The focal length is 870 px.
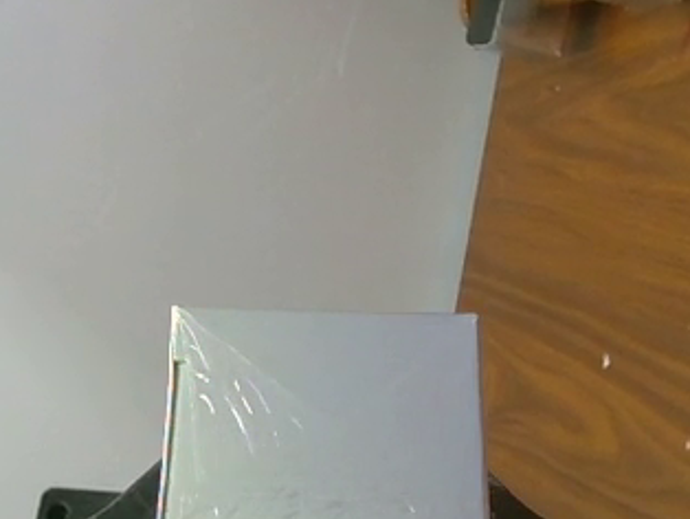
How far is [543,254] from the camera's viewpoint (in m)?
0.61

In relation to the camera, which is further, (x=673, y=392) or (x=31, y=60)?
(x=31, y=60)

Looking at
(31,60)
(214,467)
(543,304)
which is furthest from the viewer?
(31,60)

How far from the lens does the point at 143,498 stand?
0.11m

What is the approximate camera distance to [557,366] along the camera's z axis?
57.2cm

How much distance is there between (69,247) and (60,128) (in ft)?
0.29

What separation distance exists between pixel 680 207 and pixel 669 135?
1.75 inches

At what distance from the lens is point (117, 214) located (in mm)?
673

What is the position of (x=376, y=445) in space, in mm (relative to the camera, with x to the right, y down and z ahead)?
(3, 20, 93)

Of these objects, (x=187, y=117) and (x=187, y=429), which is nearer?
(x=187, y=429)

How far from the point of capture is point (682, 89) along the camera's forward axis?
19.24 inches

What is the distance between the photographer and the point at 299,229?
28.17 inches

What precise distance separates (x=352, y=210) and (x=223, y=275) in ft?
0.39

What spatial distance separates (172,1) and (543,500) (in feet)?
1.47

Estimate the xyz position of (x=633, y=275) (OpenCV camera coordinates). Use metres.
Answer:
(0.168, 0.010, 0.506)

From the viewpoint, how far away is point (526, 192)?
25.31 inches

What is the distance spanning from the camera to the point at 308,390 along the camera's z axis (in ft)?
0.32

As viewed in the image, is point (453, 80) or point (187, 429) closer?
point (187, 429)

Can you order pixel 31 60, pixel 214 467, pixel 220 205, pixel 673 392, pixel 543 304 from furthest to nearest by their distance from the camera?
pixel 220 205 → pixel 31 60 → pixel 543 304 → pixel 673 392 → pixel 214 467

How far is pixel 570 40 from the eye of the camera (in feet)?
2.00

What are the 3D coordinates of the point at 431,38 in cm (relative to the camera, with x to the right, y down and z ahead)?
(7.0, -17.7, 72.4)

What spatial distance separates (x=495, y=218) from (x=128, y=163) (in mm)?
287

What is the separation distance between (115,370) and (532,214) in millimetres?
346
